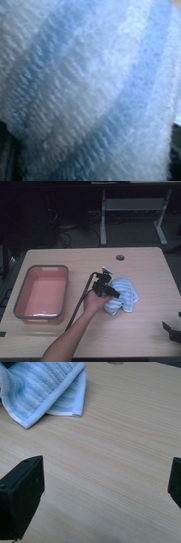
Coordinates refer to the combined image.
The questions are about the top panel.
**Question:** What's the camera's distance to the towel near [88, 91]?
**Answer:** 0.079 m

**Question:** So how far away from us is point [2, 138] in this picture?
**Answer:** 0.085 m

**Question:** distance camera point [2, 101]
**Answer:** 0.085 m

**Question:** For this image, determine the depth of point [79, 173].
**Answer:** 0.079 m

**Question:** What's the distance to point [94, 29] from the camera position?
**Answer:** 0.084 m

